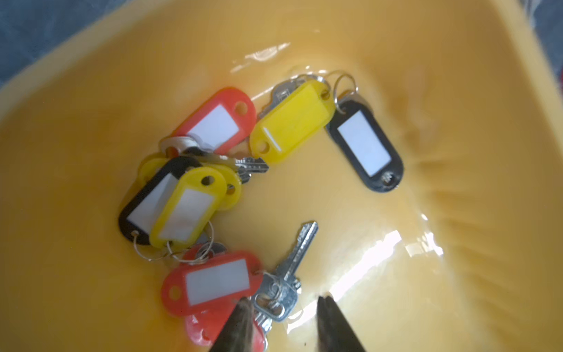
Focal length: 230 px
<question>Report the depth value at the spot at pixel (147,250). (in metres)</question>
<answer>About 0.114 meters</answer>
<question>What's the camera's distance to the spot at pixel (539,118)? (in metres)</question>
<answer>About 0.063 meters</answer>
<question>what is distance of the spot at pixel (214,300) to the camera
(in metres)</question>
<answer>About 0.114 meters</answer>
